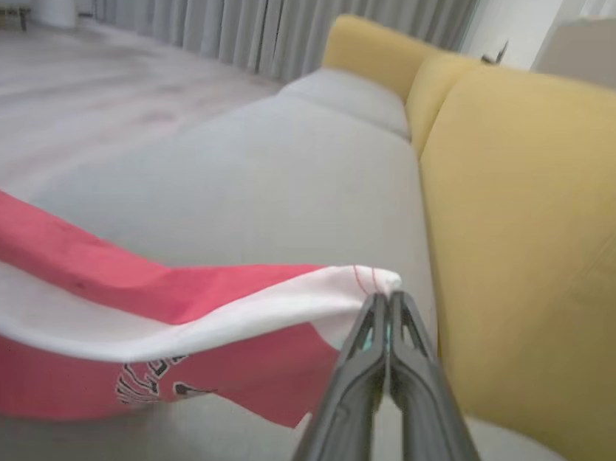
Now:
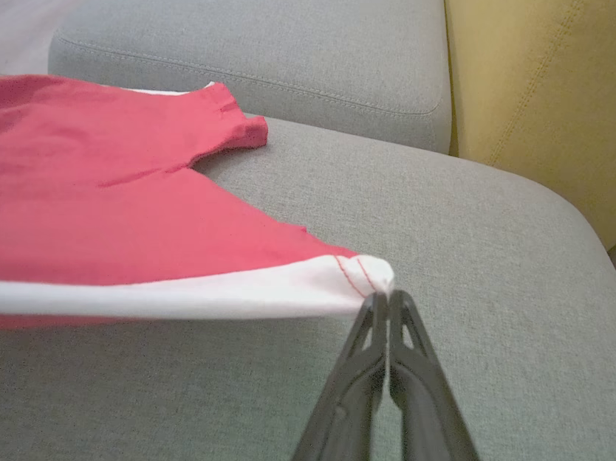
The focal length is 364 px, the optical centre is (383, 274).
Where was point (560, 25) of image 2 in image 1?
[566, 291]
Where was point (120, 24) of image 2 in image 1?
[88, 224]
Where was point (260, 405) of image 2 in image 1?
out of view
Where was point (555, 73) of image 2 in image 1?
[559, 332]
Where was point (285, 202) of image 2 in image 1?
out of view
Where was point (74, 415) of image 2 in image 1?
out of view
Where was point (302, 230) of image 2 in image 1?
out of view
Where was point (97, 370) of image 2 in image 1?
out of view
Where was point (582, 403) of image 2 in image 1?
out of view
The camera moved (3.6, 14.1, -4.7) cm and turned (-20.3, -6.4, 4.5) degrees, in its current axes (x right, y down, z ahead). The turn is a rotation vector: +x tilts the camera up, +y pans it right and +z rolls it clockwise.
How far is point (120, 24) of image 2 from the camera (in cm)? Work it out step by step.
Same point in image 1: (88, 224)
Lens distortion: too large to triangulate
Depth ≈ 44.4 cm
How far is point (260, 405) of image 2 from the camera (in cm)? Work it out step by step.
Same point in image 1: out of view, so can't triangulate
Depth ≈ 19.3 cm
